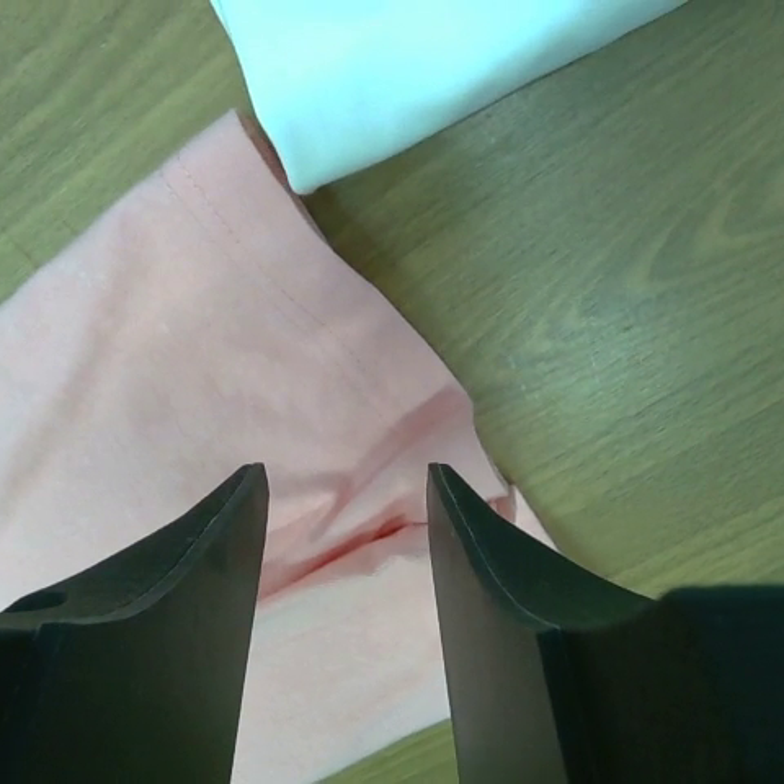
Which way should I jog the tool to line it up with the pink cloth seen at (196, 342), left or right? Reply in plain English.
Easy: left.

How far does the TCP still need to travel forward to reach the level of the pink cloth? Roughly is fine. Reply in plain English.
6 centimeters.

